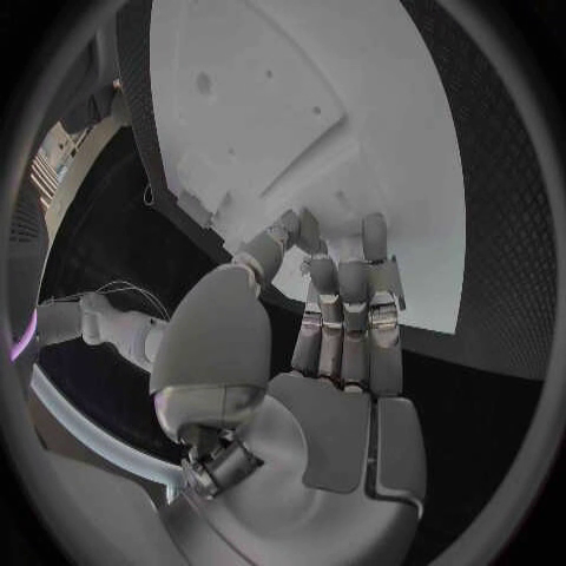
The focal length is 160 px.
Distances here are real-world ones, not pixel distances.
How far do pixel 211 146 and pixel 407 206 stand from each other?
0.172 metres

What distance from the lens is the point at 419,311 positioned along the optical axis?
0.508 ft

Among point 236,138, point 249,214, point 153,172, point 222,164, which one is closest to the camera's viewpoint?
point 236,138

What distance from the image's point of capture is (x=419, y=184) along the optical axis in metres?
0.069

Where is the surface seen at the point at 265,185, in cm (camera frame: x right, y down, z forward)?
(-1.7, -7.1, 13.4)

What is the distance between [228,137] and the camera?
0.107 meters

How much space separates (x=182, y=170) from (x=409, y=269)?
0.262m

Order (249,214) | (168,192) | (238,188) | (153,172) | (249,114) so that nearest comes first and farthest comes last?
(249,114)
(238,188)
(249,214)
(153,172)
(168,192)

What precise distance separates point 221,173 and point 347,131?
13.7cm

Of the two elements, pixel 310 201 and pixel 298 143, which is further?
pixel 310 201

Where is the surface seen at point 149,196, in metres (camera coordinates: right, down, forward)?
(-0.482, -0.249, 0.414)

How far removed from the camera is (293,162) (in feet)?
0.358

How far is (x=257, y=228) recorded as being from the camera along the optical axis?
8.61 inches

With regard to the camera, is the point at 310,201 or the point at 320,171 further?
the point at 310,201

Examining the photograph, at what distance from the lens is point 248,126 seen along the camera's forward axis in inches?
3.61

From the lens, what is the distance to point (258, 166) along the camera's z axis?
11.9 cm

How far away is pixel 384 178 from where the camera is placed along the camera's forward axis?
0.267 feet

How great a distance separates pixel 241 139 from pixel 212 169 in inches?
2.65

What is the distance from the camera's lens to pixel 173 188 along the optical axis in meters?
0.256

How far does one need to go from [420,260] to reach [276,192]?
0.141 meters

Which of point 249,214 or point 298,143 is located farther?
point 249,214

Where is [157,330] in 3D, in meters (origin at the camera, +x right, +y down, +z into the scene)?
(-0.277, 0.082, 0.277)

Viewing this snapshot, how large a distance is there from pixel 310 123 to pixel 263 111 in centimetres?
3.2
